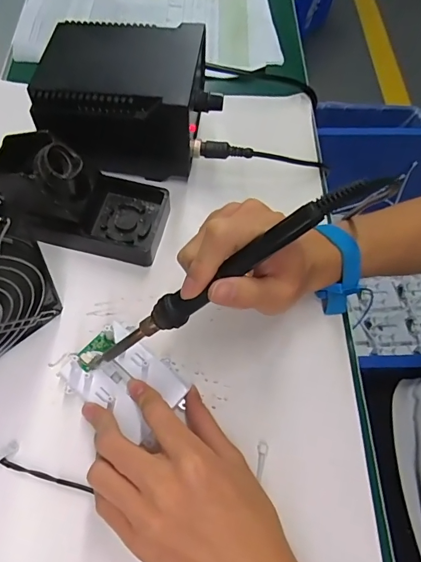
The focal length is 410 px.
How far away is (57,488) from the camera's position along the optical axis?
0.262m

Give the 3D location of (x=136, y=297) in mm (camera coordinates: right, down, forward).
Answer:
(-65, 15, 340)

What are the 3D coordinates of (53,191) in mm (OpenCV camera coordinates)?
(-126, -70, 312)

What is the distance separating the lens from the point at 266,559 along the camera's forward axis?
0.225 m

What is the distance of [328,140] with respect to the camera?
2.346 feet

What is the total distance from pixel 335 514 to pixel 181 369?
0.481ft

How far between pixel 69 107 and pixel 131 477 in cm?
29.1

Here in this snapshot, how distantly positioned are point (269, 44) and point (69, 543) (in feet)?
1.808

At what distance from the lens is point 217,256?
0.761ft

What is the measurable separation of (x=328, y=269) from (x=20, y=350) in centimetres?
25.2

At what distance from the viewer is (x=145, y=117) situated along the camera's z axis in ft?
1.127

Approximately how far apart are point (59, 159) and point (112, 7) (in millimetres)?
338

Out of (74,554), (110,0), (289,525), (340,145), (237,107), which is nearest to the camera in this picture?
(74,554)

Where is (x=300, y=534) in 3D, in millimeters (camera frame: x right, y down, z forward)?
(59, 170, 275)

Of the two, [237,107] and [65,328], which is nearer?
[65,328]

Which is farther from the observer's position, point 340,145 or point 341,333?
point 340,145

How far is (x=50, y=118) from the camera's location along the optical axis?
13.58 inches

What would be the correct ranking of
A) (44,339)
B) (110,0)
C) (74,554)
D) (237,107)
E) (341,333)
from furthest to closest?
(110,0) → (237,107) → (341,333) → (44,339) → (74,554)

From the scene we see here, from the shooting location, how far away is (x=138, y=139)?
362mm

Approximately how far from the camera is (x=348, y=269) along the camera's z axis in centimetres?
33.6

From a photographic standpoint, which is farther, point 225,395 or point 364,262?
point 364,262

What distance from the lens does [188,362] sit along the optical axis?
31.9 centimetres

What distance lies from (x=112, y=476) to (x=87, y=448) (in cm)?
5.6
